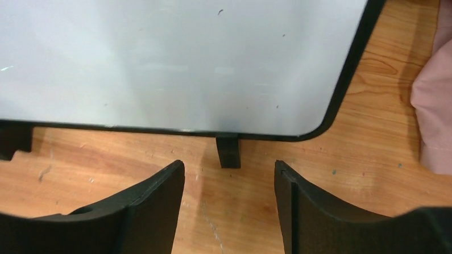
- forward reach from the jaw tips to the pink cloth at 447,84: 4.4 cm.
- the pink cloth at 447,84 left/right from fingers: Right: 14.0 cm.
